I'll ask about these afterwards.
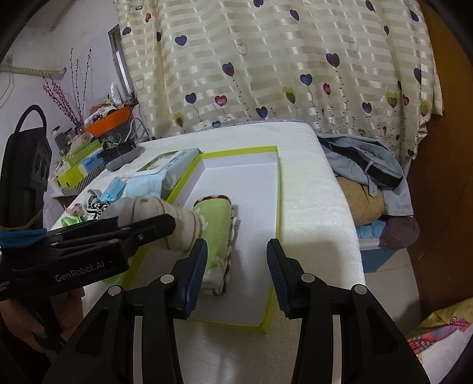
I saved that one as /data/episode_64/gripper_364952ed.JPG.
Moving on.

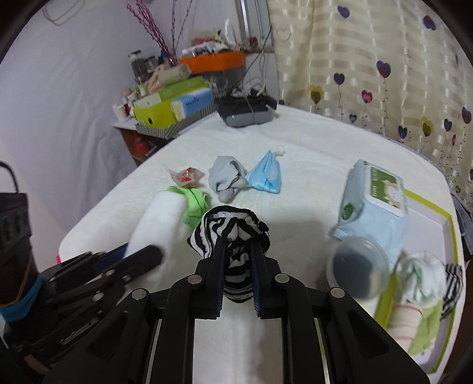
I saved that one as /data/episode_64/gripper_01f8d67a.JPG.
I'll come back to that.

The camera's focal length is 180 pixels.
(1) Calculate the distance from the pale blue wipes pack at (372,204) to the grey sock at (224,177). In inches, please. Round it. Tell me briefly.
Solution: ~8 in
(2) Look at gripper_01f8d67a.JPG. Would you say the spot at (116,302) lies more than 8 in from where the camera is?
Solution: No
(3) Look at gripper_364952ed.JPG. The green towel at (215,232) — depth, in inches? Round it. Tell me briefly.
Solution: 7 in.
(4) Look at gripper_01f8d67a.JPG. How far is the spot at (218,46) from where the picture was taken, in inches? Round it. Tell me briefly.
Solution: Depth: 22 in.
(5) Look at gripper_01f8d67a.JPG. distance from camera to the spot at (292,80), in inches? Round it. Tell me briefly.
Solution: Approximately 20 in.
